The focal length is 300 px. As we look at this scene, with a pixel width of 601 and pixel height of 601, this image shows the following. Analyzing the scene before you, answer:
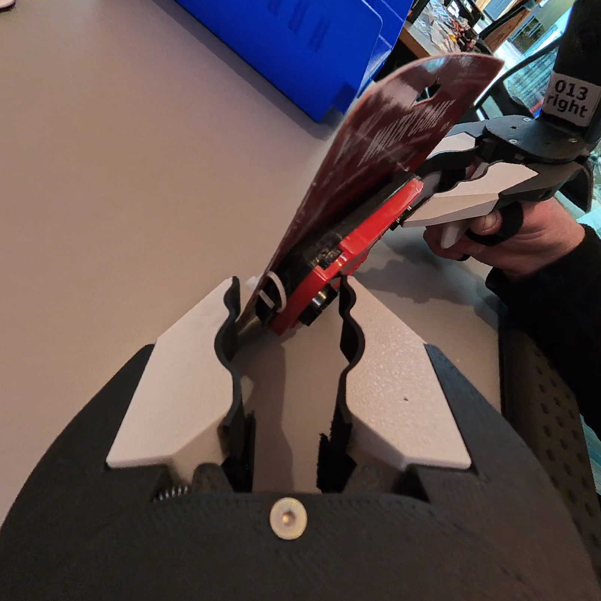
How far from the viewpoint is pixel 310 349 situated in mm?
206

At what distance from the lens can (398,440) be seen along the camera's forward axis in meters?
0.065

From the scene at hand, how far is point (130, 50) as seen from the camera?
0.805 feet

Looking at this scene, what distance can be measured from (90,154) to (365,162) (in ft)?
0.562

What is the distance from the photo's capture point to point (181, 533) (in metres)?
0.046

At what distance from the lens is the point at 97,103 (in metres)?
0.206

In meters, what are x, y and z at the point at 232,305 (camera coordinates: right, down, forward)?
(-0.027, 0.002, 0.117)

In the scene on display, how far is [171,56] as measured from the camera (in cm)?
26.8

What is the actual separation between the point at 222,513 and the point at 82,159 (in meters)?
0.217

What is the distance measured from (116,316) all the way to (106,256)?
3.6 centimetres

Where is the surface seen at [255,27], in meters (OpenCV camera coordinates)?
(-0.044, -0.262, 0.297)

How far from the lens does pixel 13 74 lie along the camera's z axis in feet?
0.603

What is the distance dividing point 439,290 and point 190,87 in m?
0.301

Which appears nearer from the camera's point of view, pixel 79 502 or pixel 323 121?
pixel 79 502

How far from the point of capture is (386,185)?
171 mm

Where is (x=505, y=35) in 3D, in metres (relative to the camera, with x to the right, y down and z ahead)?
(1.739, -2.243, 2.691)

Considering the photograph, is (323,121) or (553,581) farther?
(323,121)

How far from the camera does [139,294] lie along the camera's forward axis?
0.539ft

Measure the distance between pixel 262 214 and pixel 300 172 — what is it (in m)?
0.079

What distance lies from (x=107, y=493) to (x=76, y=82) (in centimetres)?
26.5
